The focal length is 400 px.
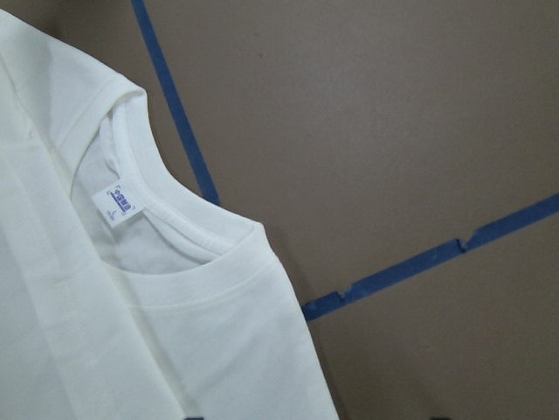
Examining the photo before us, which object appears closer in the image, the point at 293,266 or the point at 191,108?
the point at 293,266

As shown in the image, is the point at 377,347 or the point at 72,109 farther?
the point at 72,109

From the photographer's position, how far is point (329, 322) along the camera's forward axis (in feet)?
0.76

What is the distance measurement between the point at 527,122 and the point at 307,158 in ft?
0.47

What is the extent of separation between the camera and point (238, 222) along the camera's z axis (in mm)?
261

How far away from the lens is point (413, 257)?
236 mm

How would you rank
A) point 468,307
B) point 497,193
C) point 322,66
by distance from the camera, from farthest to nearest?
point 322,66, point 497,193, point 468,307

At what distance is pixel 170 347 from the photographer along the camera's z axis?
0.24 meters

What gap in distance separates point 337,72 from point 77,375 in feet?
0.86

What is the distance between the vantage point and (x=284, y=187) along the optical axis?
0.870ft

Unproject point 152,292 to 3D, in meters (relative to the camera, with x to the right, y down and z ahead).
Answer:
(-0.080, 0.053, 0.253)

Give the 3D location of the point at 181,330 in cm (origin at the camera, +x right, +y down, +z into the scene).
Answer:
(-6.0, 7.3, 24.2)

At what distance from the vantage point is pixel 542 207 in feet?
0.78

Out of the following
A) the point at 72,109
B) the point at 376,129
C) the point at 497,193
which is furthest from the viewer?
the point at 72,109

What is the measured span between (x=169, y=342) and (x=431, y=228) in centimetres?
17.0

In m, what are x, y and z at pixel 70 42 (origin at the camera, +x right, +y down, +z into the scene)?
(-0.178, -0.140, 0.340)

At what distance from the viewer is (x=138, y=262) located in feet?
0.86

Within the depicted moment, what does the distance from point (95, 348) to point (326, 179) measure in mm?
177

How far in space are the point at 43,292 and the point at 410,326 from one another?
0.759 feet

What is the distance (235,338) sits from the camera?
0.24 metres

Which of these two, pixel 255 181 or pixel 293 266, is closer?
pixel 293 266

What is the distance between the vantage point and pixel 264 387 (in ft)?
0.73

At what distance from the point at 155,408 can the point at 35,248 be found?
138 mm
